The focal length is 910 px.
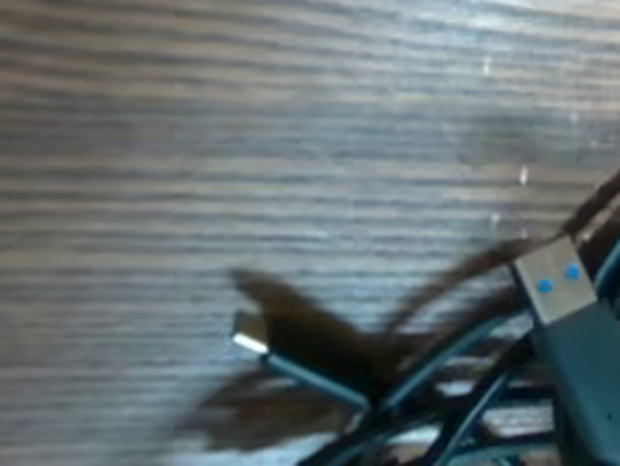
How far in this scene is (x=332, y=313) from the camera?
185mm

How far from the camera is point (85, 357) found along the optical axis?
0.613 feet

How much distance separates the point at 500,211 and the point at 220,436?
74 mm

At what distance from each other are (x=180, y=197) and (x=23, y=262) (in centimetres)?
3.0

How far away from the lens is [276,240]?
0.18 m

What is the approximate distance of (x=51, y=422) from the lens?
0.630 feet

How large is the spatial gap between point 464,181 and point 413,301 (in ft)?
0.09

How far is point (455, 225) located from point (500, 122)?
22mm

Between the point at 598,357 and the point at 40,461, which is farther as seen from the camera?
the point at 40,461

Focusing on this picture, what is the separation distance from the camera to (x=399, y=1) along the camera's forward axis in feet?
0.54

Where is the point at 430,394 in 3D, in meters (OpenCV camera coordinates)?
(0.025, 0.034, 0.192)

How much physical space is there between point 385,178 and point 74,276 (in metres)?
0.06

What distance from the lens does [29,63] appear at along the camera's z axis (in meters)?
0.17

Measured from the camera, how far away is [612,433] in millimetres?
152

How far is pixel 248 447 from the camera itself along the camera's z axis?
0.20 metres

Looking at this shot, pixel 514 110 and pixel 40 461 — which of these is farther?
pixel 40 461

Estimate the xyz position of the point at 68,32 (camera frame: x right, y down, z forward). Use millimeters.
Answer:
(-38, -33, 165)

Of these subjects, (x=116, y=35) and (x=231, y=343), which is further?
(x=231, y=343)

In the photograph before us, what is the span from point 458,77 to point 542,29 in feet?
0.06

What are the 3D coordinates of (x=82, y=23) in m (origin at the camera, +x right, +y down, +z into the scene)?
(-0.036, -0.034, 0.164)

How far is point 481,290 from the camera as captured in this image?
0.604 feet
